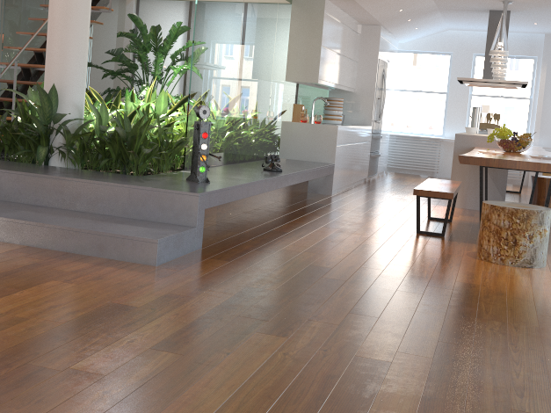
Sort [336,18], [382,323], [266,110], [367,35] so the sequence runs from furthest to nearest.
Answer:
[367,35]
[336,18]
[266,110]
[382,323]

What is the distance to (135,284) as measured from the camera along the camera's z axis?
395cm

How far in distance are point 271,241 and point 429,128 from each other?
29.0 feet

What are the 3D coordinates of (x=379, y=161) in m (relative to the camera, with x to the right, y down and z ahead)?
(1.64, -0.73, 12.55)

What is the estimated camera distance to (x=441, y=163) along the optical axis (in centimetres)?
1377

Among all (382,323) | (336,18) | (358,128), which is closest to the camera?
(382,323)

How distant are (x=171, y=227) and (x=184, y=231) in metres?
0.15

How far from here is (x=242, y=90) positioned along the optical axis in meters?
7.72

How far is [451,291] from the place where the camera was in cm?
451

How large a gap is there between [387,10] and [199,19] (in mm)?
4441

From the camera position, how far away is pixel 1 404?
2304 mm

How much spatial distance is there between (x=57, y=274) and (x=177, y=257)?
2.96ft

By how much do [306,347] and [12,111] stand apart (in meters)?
3.88

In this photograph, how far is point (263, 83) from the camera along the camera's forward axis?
329 inches

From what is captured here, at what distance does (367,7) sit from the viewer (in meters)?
9.61

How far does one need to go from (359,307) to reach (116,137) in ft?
8.30

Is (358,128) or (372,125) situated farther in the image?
(372,125)

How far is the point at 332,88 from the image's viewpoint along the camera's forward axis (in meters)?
11.1

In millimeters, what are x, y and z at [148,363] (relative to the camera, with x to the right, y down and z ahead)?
(-455, 562, 2801)

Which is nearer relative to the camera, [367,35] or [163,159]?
[163,159]

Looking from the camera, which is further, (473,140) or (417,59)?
(417,59)

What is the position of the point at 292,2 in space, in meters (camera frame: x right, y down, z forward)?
(0.20, -2.39, 9.04)

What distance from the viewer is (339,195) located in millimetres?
9211
